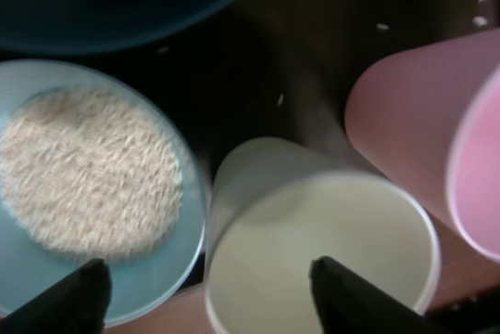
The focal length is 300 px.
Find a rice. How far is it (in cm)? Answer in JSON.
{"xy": [89, 172], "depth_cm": 15.3}
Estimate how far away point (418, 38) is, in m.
0.152
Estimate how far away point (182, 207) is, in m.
0.157
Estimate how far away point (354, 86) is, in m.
0.158
